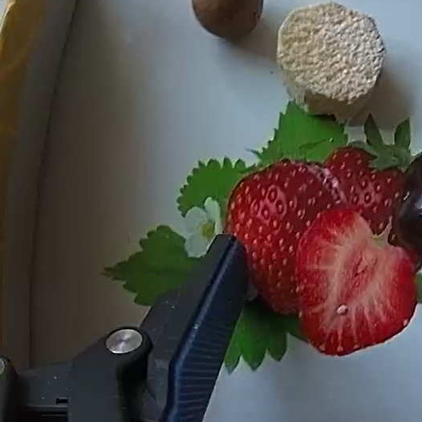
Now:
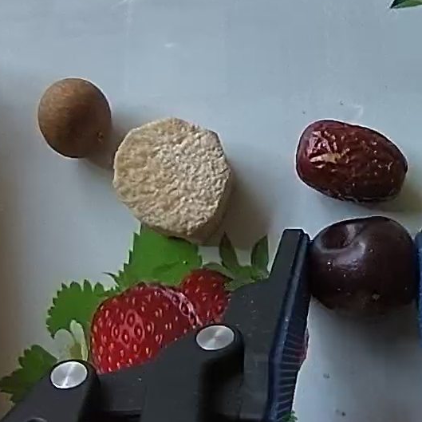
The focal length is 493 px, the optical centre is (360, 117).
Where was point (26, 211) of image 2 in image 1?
[162, 91]
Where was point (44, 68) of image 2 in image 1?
out of view
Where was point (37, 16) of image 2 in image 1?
out of view
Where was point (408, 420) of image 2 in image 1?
out of view
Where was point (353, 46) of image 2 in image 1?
out of view
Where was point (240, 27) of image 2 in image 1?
out of view
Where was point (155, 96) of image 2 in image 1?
out of view
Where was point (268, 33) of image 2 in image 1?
out of view
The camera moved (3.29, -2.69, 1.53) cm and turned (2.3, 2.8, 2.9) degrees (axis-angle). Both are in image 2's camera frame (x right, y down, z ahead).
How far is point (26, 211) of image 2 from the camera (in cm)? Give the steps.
Match in image 1: (162, 91)
Lens distortion: too large to triangulate
Estimated depth ≈ 11.9 cm
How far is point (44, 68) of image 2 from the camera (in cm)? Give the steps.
Match in image 1: out of view, so can't triangulate
Estimated depth ≈ 13.2 cm
